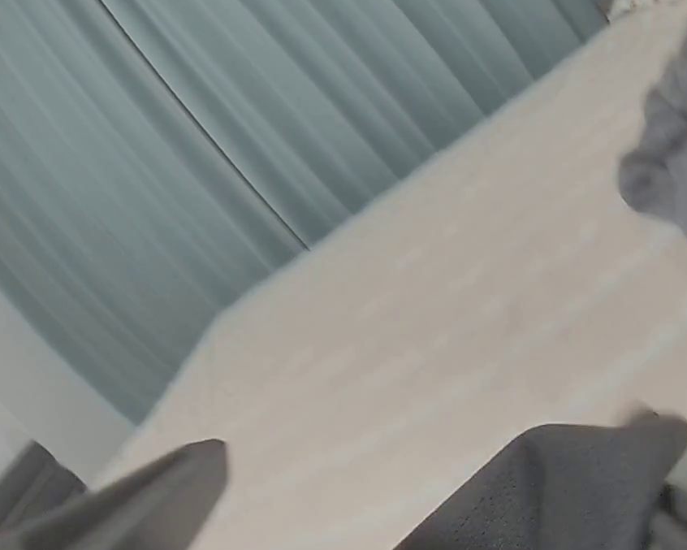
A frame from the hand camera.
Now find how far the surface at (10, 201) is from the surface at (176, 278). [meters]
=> 0.99
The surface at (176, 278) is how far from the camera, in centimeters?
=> 172
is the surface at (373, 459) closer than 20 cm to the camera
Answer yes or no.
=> no
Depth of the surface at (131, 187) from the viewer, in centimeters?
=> 156
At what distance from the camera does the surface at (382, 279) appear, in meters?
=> 0.62
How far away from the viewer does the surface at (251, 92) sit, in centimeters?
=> 133
